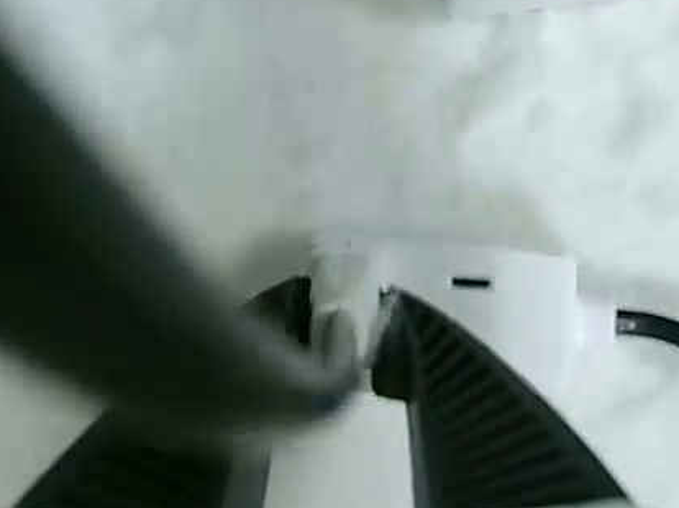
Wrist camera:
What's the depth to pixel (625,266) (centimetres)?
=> 13.6 centimetres
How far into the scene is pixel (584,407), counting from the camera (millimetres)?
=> 138 millimetres
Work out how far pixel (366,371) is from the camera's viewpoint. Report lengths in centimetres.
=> 12.8 centimetres
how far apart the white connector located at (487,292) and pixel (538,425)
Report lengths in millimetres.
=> 40 millimetres
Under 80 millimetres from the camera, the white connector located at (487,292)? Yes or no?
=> no
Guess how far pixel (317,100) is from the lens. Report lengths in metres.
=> 0.146 metres
